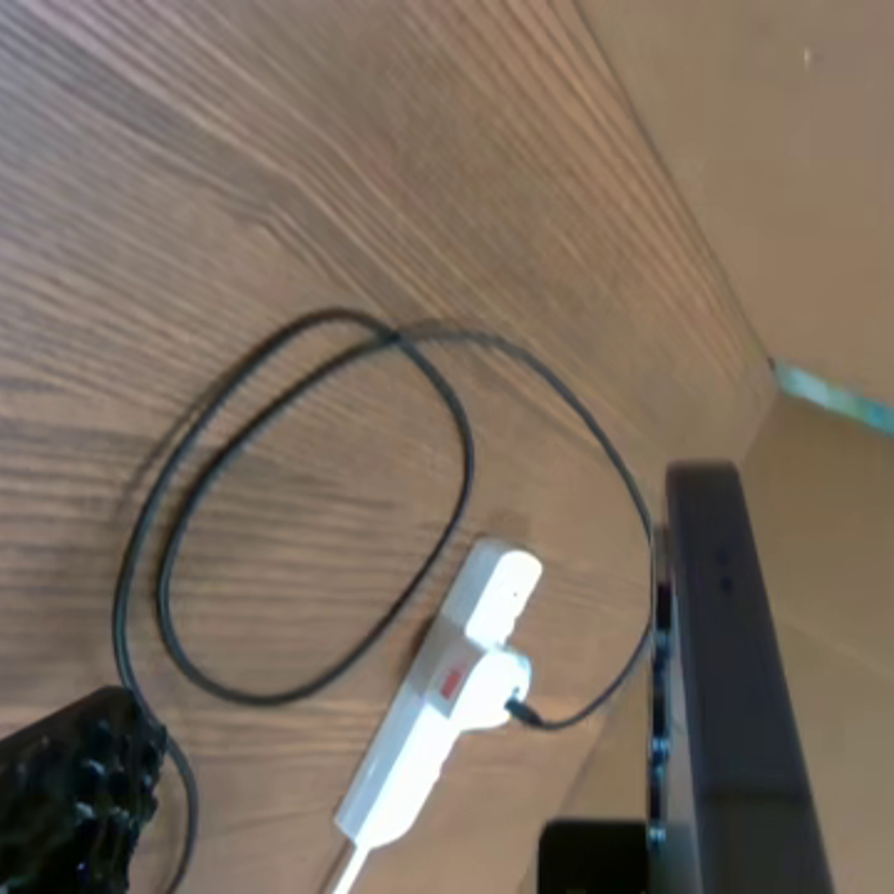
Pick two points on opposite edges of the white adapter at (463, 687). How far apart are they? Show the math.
Physical size ~ 21.1 cm
Edges: (382, 846), (532, 555)
Apparent size = sqrt((532 - 382)**2 + (846 - 555)**2) = 327 px
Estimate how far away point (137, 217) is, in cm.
26.1
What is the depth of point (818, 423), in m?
0.83
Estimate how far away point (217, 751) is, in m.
0.39
